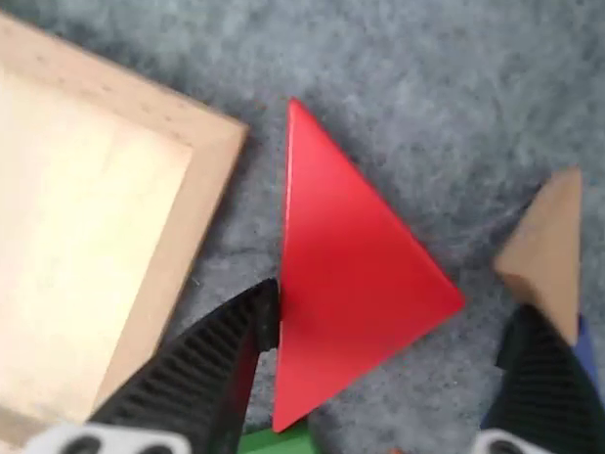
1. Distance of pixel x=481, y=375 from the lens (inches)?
Roughly 5.3 inches from the viewpoint.
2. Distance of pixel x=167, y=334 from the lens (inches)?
Roughly 5.2 inches from the viewpoint.
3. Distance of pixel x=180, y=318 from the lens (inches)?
Roughly 5.1 inches from the viewpoint.
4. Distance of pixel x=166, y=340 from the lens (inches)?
Roughly 5.2 inches from the viewpoint.
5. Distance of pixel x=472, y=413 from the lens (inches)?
Roughly 5.5 inches from the viewpoint.
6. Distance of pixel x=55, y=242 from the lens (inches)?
Roughly 4.8 inches from the viewpoint.
